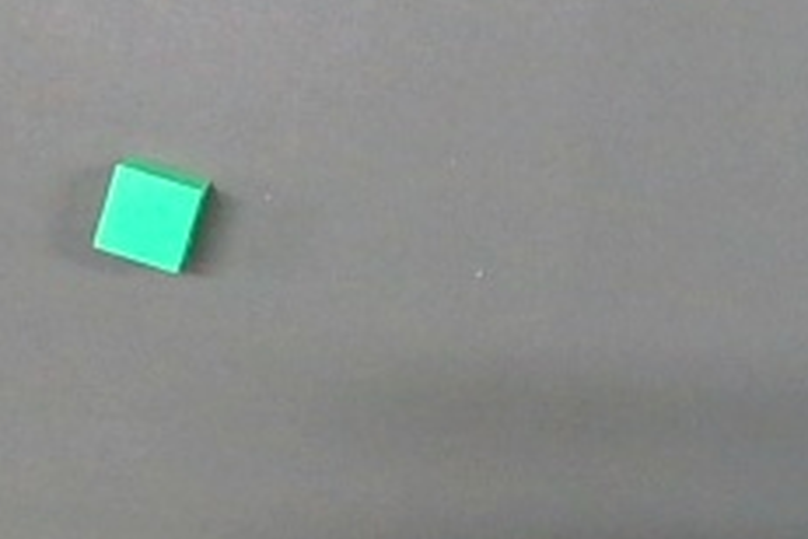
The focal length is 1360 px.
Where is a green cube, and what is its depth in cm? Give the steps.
Pixel: (155, 204)
Edge pixels: (137, 260), (165, 166)
Span in pixels = √((165 - 137)² + (260 - 166)²) = 98 px
Real span ≈ 4.1 cm
Distance from the camera = focal length × real span / span in pixels = 1360 × 4.1 / 98 = 56.9 cm
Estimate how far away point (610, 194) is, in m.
0.572
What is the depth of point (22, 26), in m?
0.560
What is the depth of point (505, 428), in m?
0.590
